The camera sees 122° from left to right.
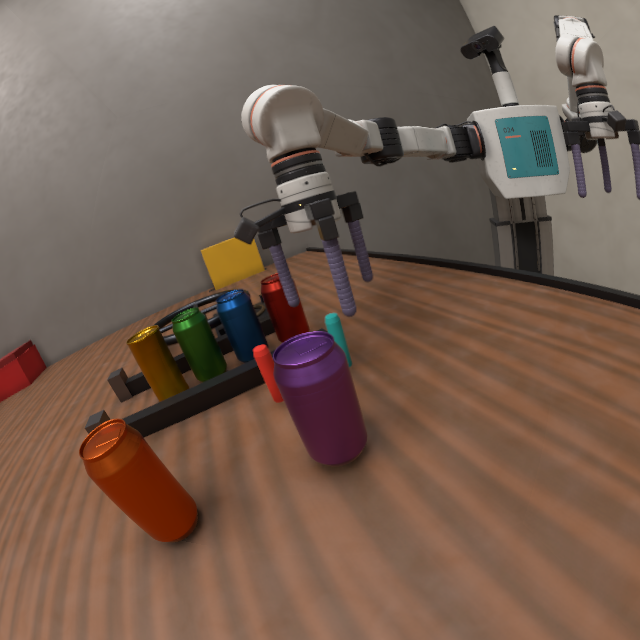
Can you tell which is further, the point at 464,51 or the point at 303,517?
the point at 464,51

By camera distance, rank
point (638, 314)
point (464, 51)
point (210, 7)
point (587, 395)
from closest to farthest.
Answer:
point (587, 395) < point (638, 314) < point (464, 51) < point (210, 7)

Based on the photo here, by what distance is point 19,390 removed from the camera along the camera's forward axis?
814mm

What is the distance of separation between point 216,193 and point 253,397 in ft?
3.644

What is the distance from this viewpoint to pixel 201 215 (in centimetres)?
120.2

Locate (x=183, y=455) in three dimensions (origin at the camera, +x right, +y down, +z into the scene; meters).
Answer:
(-0.167, 0.166, 0.315)

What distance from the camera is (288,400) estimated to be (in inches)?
8.83

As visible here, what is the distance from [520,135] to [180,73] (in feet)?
4.672

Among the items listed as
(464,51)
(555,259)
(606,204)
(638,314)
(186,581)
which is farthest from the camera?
(555,259)

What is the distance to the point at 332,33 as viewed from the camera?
1159 mm

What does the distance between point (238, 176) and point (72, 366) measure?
107.2 centimetres

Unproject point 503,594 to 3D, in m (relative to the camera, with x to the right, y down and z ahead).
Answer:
(0.112, 0.168, 0.103)

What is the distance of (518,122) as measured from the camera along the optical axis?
62.6 cm

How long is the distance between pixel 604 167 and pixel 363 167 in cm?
128.3

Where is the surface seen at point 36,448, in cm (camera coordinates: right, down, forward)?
(-59.3, 26.9, 38.4)

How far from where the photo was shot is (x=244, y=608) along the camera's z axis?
138mm

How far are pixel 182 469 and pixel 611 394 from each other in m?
0.473

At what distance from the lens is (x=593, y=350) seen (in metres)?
0.255

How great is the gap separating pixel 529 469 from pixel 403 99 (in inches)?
77.59

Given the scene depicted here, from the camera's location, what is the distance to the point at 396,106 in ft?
4.718

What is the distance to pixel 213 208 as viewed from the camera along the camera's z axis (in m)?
1.216

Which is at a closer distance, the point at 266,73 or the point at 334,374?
the point at 334,374

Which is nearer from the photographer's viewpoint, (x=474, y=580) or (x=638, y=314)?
(x=474, y=580)
